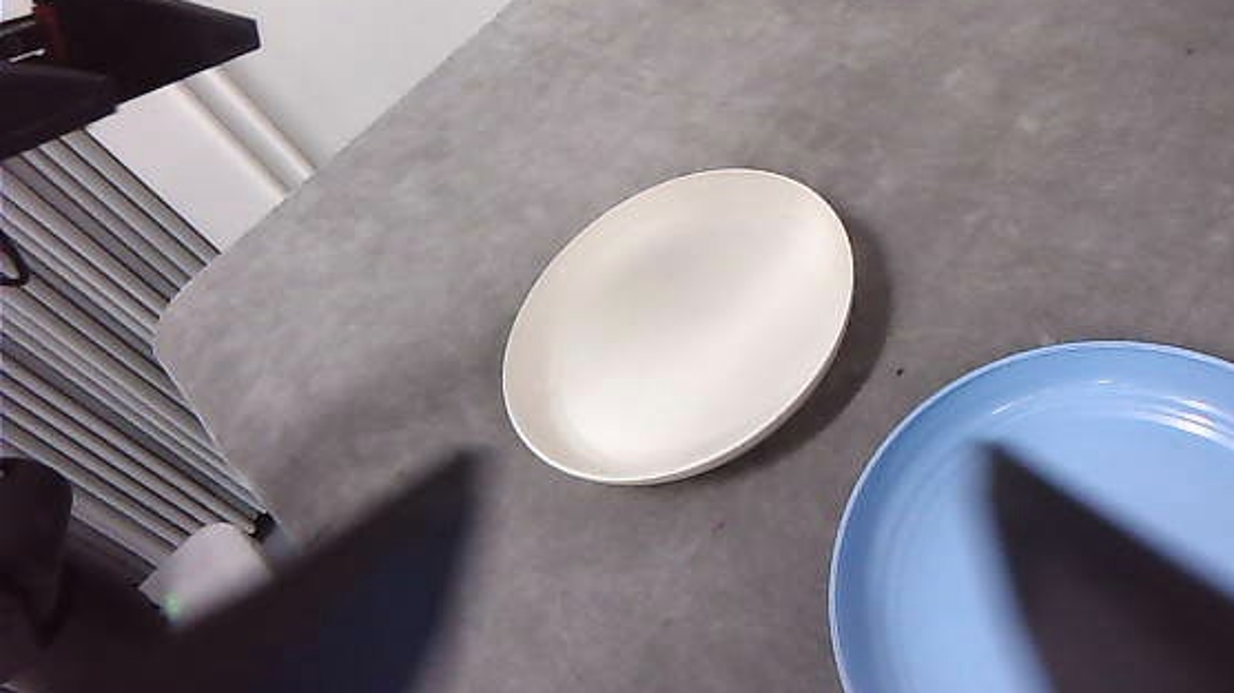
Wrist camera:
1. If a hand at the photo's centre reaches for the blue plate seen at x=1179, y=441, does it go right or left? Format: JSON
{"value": "right"}
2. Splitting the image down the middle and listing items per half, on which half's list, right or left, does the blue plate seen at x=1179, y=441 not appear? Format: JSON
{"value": "left"}
